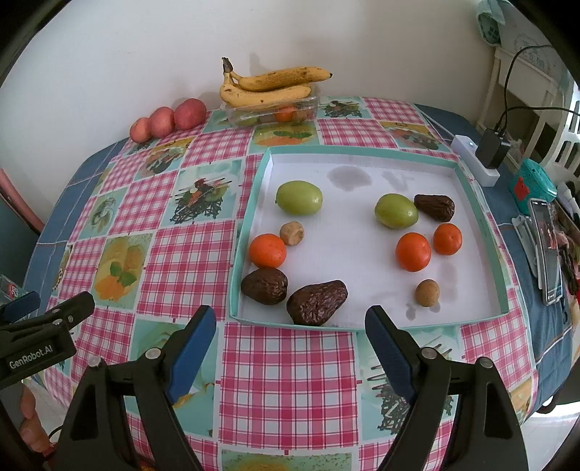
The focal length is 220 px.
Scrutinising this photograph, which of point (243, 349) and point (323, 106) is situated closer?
point (243, 349)

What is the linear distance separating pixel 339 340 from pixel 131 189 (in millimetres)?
432

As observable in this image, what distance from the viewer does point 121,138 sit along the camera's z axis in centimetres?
49.8

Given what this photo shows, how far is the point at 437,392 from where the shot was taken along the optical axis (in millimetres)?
47

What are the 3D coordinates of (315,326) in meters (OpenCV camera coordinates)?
(0.023, 0.065, 0.177)

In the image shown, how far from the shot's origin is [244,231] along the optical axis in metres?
0.23

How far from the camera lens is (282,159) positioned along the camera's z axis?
0.30m

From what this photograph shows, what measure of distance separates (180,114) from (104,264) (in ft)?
1.16

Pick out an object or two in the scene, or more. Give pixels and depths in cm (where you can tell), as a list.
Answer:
- tray (250,224): 23.8 cm
- bench (290,365): 18.0 cm
- dark fruit (435,207): 22.1 cm
- clear box (271,112)

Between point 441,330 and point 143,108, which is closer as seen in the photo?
point 441,330

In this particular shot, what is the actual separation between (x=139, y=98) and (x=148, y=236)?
47.3 centimetres

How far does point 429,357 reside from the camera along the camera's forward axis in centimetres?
6.3

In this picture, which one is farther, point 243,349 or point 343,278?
point 343,278

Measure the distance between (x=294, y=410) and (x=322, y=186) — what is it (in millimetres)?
255

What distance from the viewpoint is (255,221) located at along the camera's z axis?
25.1 cm

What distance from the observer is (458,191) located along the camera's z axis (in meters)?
0.25

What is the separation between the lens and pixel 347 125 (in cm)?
36.0

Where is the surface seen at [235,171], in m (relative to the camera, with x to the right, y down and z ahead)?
(-0.082, -0.118, 0.317)
